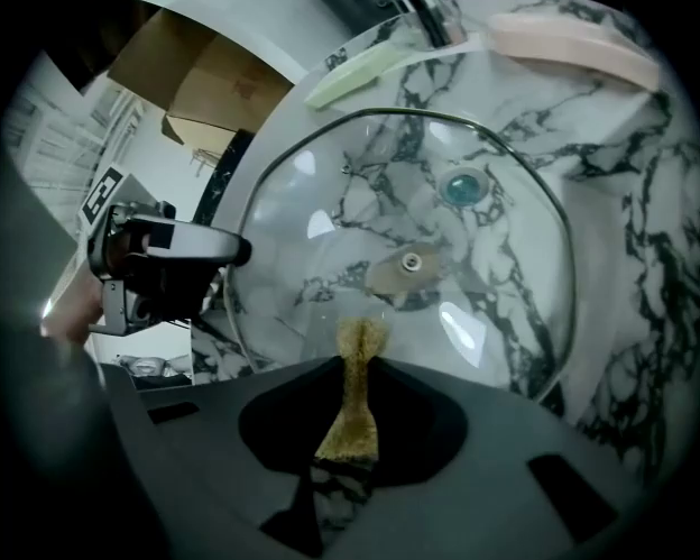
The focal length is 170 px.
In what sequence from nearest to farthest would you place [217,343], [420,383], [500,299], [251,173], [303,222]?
[420,383]
[500,299]
[217,343]
[251,173]
[303,222]

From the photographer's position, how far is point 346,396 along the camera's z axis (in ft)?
0.332

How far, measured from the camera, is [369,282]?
0.696 ft

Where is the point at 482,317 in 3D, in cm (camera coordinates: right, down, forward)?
(11.9, 3.4, 12.7)

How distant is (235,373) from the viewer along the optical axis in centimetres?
12.8

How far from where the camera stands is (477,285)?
13.6cm

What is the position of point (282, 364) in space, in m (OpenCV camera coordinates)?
(-0.077, 0.096, 0.175)

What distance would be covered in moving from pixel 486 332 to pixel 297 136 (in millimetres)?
333

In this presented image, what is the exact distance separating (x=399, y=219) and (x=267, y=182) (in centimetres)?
18.9

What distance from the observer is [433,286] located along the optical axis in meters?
0.162

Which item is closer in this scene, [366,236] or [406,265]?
[406,265]

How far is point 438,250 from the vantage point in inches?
6.58

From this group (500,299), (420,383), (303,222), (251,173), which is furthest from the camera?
(303,222)

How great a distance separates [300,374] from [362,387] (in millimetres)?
49

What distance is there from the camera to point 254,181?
18.8 cm

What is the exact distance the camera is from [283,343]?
0.710 ft

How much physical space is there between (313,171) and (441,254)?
0.228m

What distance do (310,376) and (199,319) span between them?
19.3 centimetres

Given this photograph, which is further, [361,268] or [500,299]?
[361,268]

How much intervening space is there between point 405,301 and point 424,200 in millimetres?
128

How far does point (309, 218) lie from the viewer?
26.8 cm

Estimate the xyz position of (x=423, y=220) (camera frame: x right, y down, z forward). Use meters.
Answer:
(0.087, -0.071, 0.185)

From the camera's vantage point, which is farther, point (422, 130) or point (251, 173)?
point (251, 173)
